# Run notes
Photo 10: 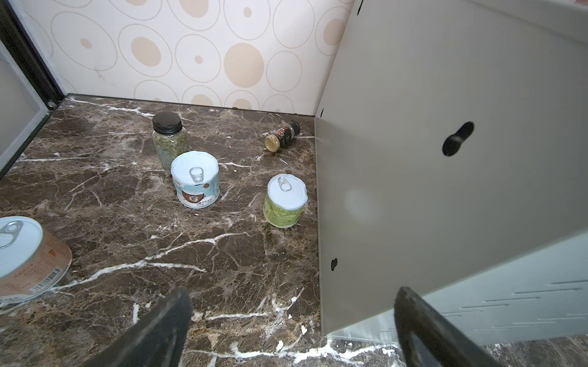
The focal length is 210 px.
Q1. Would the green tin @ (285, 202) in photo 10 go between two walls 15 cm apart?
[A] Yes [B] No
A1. A

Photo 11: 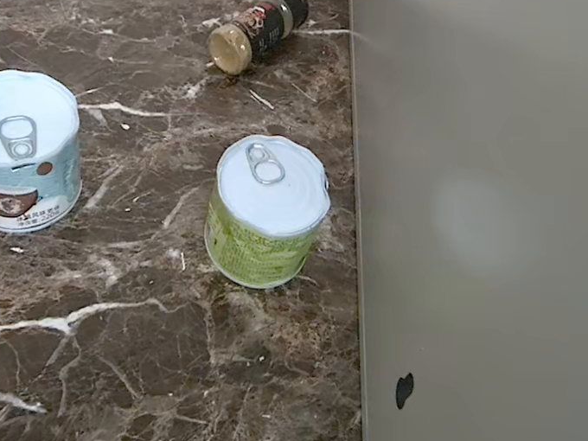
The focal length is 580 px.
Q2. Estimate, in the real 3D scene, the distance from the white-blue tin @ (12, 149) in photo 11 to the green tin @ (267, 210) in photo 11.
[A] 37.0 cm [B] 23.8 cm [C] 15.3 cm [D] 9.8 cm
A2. C

